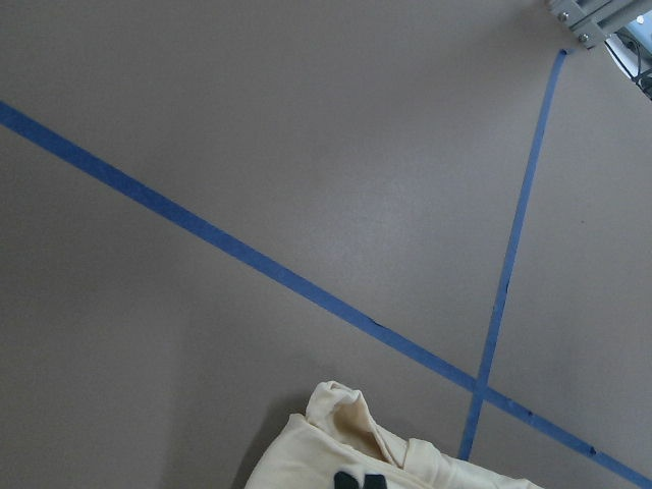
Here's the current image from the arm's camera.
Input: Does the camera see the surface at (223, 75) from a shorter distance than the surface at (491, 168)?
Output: Yes
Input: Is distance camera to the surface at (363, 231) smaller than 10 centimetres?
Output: No
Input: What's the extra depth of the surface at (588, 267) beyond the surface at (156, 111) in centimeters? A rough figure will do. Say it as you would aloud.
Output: Thirteen centimetres
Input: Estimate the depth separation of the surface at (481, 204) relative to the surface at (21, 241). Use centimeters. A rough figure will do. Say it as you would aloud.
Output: Thirteen centimetres
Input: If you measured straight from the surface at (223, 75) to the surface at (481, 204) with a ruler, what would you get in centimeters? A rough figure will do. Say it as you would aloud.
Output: Nineteen centimetres
